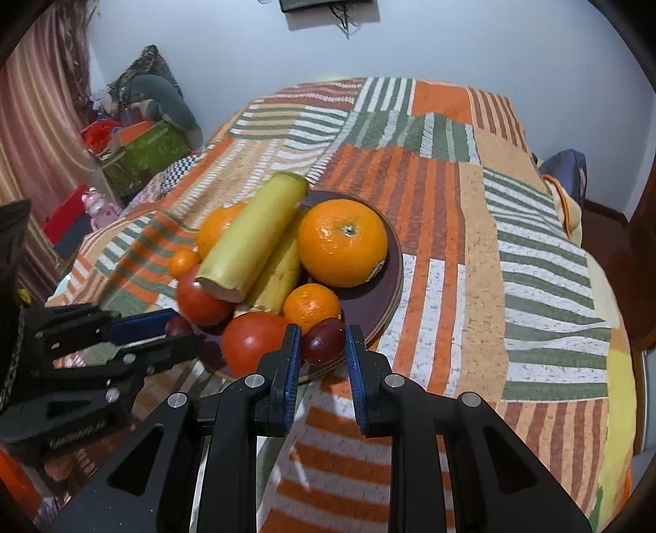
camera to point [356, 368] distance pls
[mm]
Approx. 87 mm.
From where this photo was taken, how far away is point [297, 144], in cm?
Approx. 35.8 cm.
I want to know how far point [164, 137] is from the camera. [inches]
Approx. 44.7 in.
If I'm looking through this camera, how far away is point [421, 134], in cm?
Approx. 30.8 cm.
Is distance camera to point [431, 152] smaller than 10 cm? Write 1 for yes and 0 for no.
0
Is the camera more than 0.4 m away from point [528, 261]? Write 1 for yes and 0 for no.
0
